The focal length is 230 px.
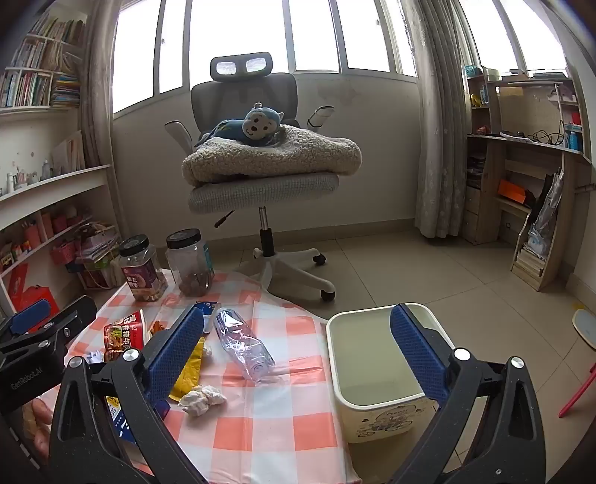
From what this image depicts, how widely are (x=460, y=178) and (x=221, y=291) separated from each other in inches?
55.52

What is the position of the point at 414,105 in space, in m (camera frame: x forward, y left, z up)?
(1.201, -0.786, 0.928)

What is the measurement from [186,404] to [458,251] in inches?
57.42

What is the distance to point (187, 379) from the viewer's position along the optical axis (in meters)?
0.296

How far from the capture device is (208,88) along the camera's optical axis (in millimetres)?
862

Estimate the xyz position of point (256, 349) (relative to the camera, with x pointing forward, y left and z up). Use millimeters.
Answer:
(324, 63, -163)

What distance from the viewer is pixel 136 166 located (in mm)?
1157

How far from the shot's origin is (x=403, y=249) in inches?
49.47

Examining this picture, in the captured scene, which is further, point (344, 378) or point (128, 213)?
point (128, 213)

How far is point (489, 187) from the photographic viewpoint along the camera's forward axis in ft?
3.437

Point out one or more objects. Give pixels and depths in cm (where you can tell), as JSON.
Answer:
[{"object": "crushed clear plastic bottle", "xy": [242, 344]}, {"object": "cream bin", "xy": [376, 372]}, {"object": "crumpled white tissue", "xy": [203, 399], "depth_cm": 24.9}]

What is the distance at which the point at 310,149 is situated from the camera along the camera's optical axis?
2.031 feet

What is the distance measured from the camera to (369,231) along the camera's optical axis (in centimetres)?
148.6

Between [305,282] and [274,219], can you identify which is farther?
[274,219]

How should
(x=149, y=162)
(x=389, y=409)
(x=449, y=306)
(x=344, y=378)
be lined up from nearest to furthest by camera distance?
(x=389, y=409)
(x=344, y=378)
(x=449, y=306)
(x=149, y=162)

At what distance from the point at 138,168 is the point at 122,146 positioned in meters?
0.223

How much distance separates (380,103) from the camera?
3.913 feet

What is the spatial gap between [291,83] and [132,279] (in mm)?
1056
